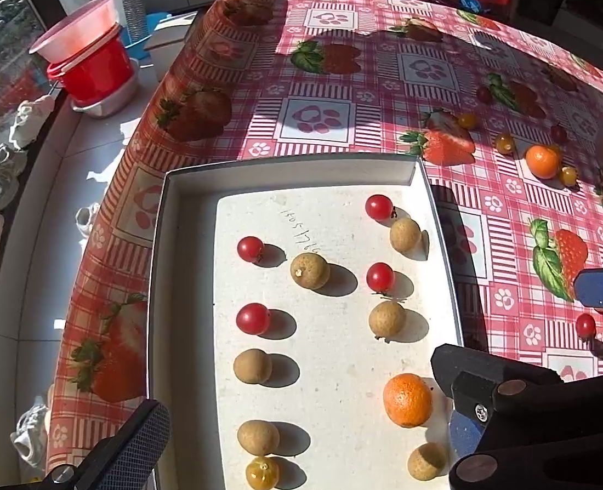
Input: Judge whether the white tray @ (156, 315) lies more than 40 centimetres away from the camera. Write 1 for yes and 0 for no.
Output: 0
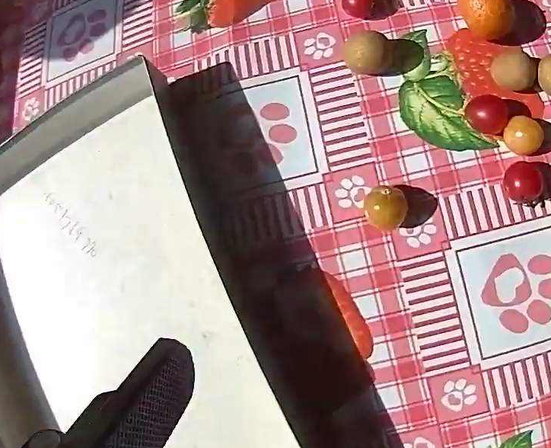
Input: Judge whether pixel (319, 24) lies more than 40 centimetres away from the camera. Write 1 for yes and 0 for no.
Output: 0
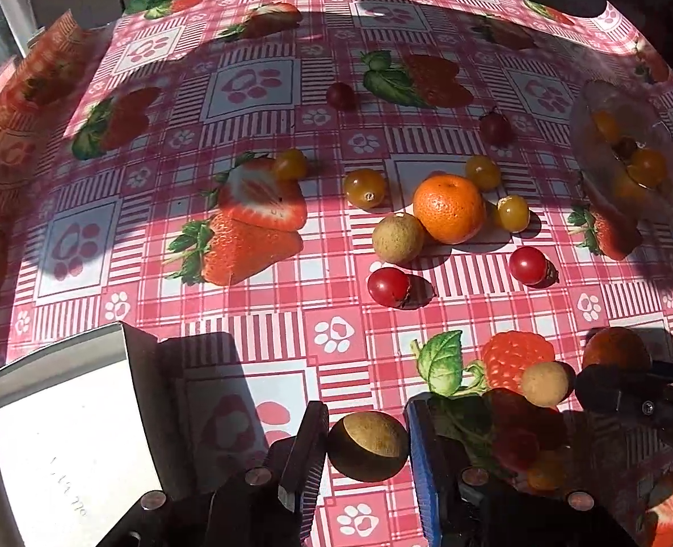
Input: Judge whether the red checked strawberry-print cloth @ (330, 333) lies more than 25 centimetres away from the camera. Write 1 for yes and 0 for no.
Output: 0
